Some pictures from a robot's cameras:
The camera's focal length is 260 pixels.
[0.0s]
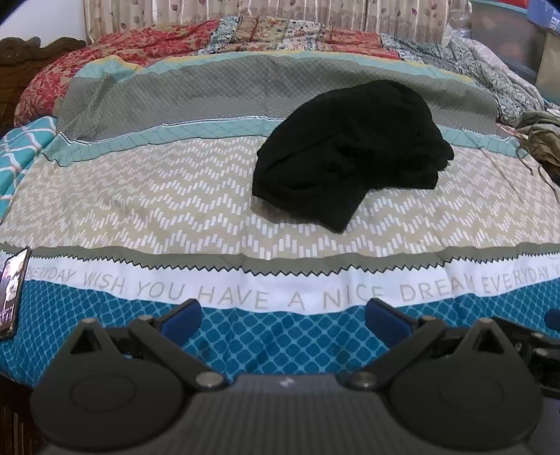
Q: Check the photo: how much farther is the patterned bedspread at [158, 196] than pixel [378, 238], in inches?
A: 1.9
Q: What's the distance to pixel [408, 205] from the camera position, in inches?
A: 12.1
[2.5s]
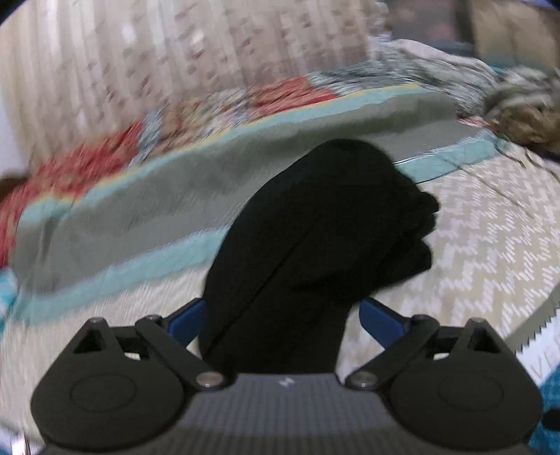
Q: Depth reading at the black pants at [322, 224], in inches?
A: 9.5
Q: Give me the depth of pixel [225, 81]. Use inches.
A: 40.7
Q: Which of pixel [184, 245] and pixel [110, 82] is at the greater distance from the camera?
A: pixel [110, 82]
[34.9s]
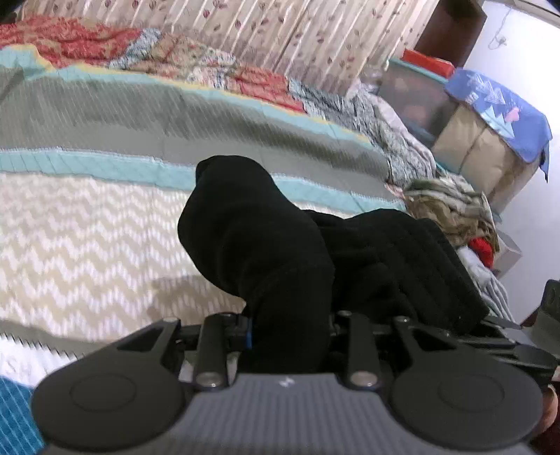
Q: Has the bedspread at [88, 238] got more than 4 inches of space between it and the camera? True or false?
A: true
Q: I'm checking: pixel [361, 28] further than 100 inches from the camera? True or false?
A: false
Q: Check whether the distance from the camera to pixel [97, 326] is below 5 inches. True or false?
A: false
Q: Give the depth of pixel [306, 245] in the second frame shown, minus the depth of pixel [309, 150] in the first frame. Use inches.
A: -2.2
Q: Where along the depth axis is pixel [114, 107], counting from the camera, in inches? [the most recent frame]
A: 17.4
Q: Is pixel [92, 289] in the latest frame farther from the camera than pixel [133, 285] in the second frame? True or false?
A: false
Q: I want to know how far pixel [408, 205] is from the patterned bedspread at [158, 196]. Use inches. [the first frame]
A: 13.0
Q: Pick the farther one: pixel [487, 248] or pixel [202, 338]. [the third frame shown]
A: pixel [487, 248]
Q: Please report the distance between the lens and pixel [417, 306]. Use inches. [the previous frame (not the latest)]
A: 8.9
